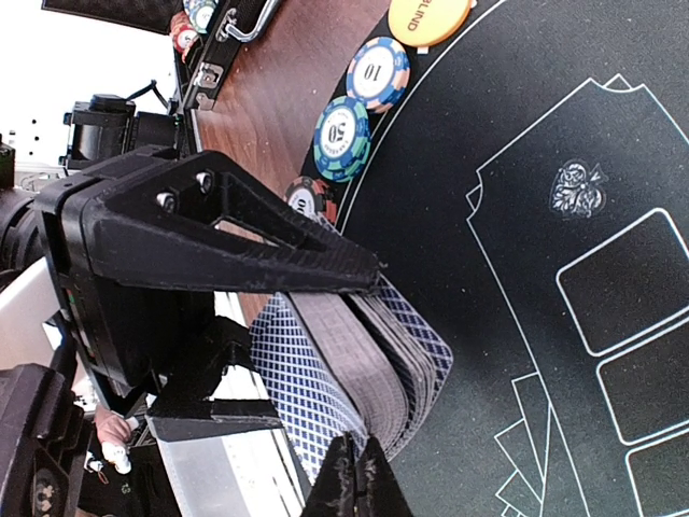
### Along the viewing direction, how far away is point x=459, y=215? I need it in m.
approximately 0.143 meters

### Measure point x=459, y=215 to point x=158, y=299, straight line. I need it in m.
approximately 0.122 meters

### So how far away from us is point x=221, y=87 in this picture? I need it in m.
approximately 0.333 meters

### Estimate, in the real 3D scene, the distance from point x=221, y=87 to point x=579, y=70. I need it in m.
approximately 0.333 meters

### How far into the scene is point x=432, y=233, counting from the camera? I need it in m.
approximately 0.153 meters

